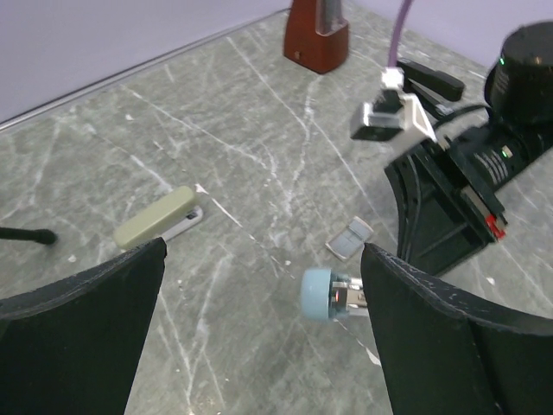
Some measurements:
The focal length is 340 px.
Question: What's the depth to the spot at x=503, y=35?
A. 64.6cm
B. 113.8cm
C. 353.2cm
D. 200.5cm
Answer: A

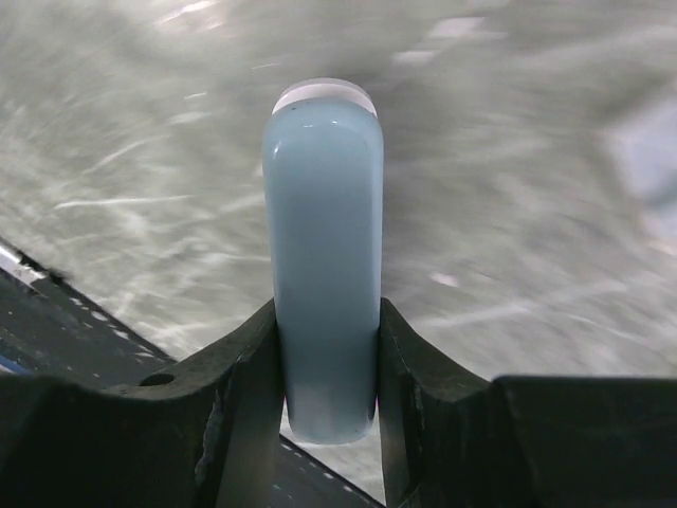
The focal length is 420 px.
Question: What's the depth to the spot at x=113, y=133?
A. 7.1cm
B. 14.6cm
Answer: B

